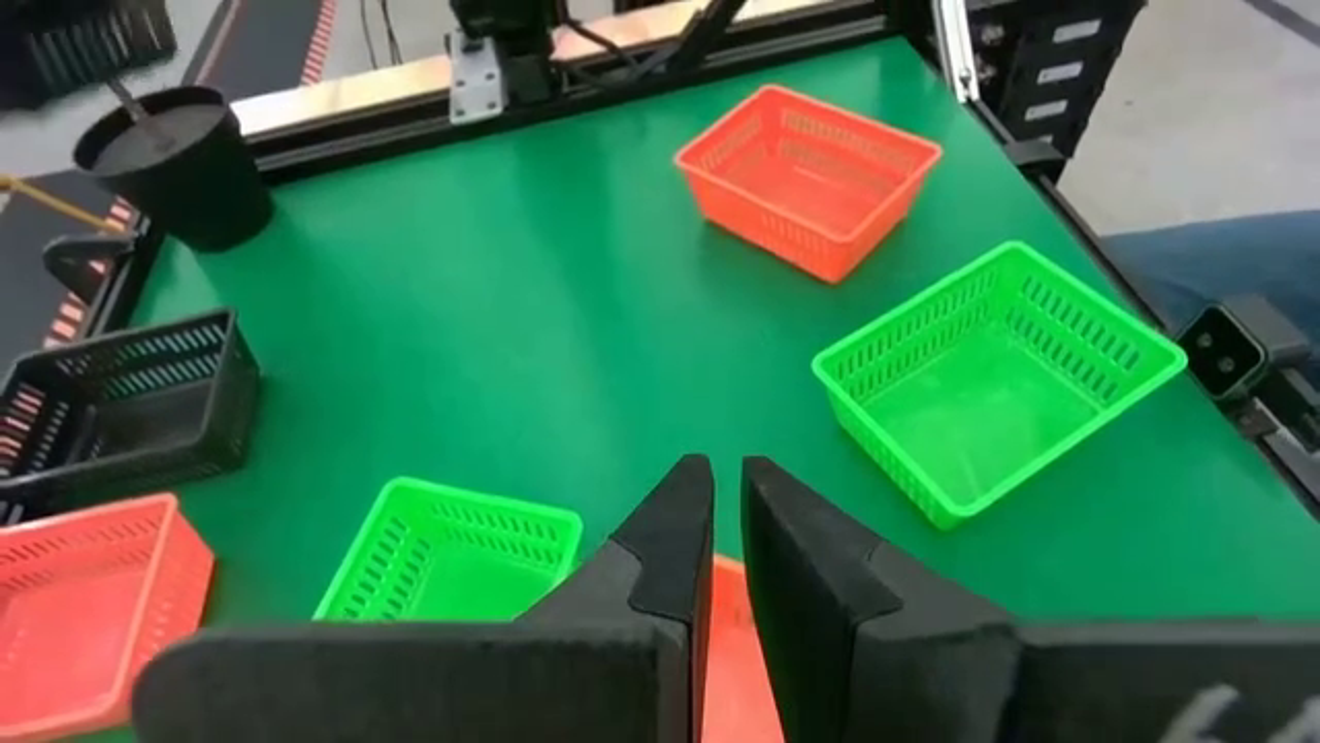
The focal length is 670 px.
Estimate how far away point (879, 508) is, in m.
0.370
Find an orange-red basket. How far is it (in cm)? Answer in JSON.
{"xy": [805, 174], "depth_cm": 54.4}
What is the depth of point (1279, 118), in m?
1.707
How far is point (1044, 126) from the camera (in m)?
0.771
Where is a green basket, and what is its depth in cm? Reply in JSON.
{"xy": [1005, 362], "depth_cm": 41.4}
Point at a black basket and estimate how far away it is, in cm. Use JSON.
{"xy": [126, 403], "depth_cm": 48.5}
